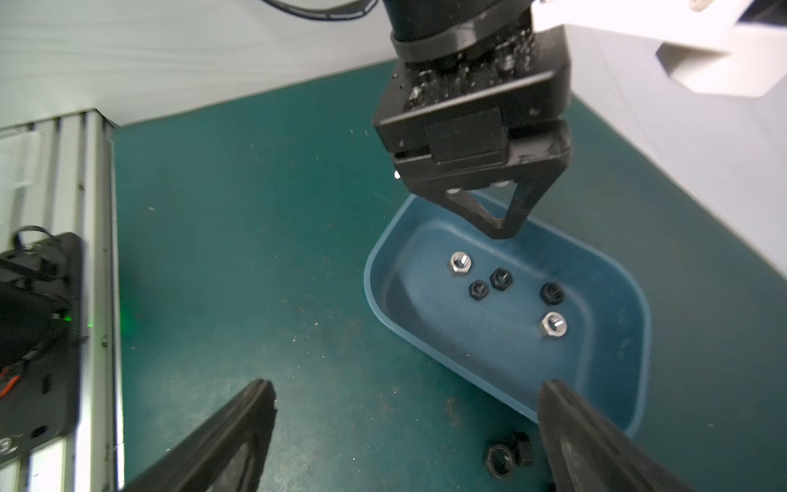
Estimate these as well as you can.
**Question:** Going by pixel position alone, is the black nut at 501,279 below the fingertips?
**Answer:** No.

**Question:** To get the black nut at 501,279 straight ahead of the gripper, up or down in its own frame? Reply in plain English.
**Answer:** In the tool frame, pointing straight at the black nut at 501,279 requires the gripper to move down.

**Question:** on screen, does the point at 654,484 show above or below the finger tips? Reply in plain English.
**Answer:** The point at 654,484 appears below the finger tips in the picture.

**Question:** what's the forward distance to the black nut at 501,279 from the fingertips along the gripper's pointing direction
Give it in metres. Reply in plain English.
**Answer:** The forward offset of the black nut at 501,279 from the gripper's fingertips along the gripper's pointing direction is 0.208m.

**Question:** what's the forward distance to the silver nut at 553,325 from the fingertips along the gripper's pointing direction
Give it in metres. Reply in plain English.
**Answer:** The forward offset of the silver nut at 553,325 from the gripper's fingertips along the gripper's pointing direction is 0.172m.

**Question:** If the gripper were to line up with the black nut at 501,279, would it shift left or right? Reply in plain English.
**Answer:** To line up with the black nut at 501,279, the gripper must shift right.

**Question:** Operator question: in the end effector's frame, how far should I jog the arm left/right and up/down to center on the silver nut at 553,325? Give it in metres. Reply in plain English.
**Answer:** To center the silver nut at 553,325 on the tool axis, the gripper moves 0.166m to the right and 0.126m down.

